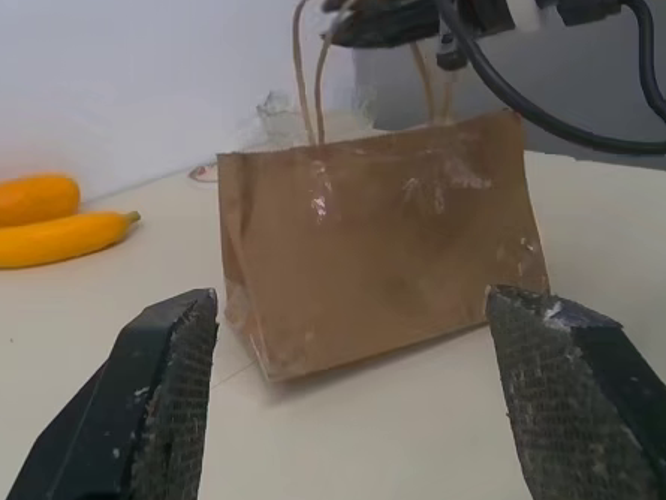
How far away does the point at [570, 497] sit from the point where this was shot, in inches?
It's about 2.9in away.

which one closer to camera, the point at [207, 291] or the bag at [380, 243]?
It's the point at [207, 291].

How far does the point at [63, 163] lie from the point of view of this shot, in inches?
I'd say 25.7in.

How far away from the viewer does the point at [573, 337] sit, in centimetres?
Maybe 7.4cm.

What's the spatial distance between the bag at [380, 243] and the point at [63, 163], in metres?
About 0.464m, straight-line.

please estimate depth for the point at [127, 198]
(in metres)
The point at [127, 198] sits about 0.687m away.

